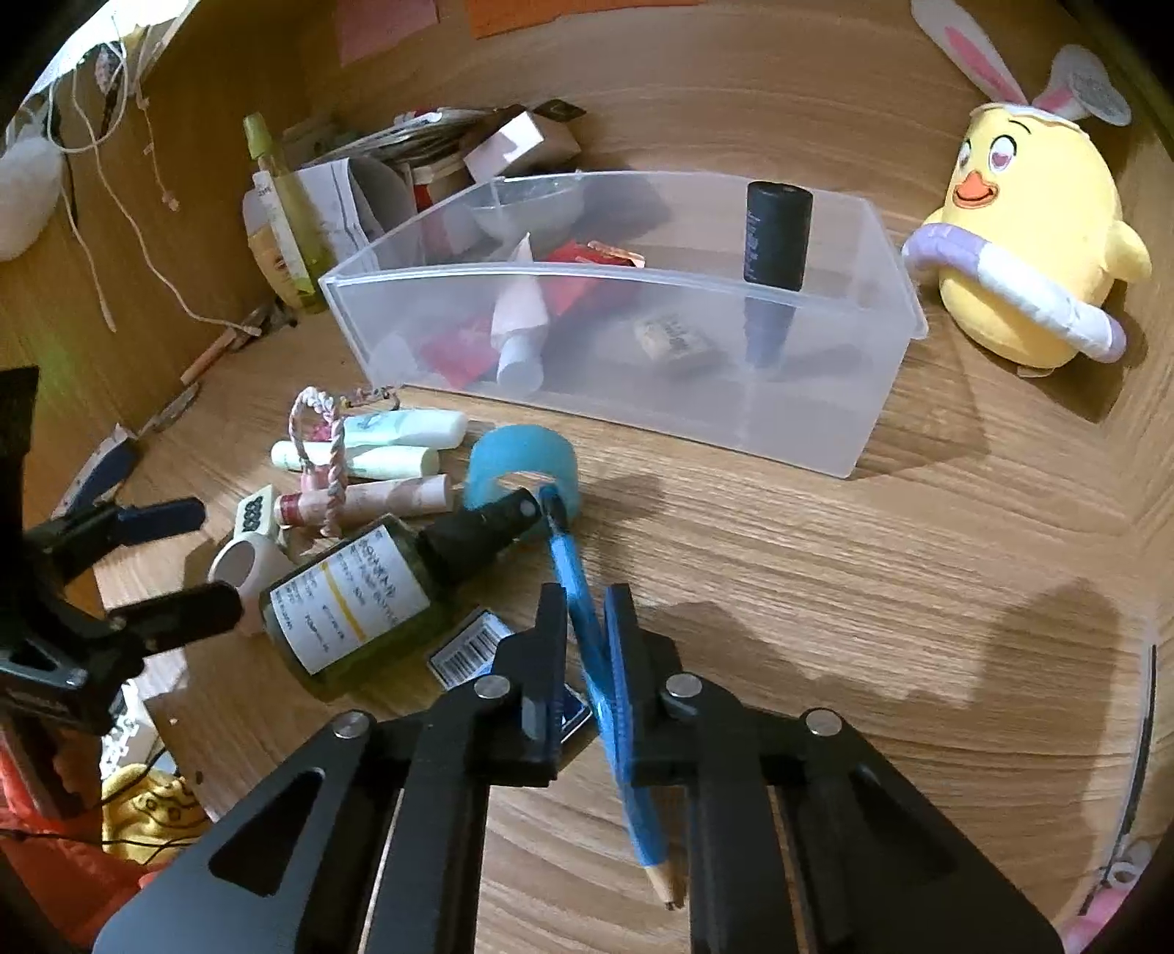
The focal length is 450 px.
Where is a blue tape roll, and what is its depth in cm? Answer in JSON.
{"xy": [527, 448], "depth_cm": 14.4}
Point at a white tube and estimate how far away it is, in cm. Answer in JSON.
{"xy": [365, 461], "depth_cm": 18.7}
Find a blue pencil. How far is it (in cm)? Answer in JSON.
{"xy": [642, 816], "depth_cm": 9.1}
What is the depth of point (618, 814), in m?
0.099
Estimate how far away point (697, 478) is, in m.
0.170
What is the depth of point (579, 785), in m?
0.106
